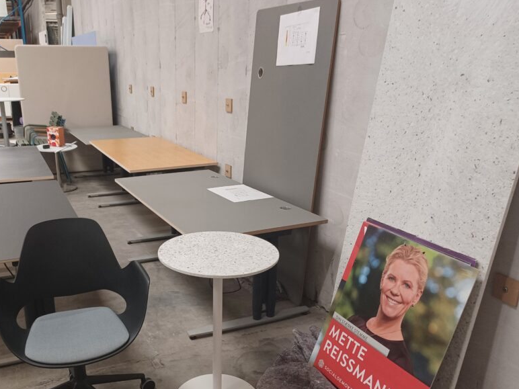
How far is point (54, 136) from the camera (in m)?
6.013
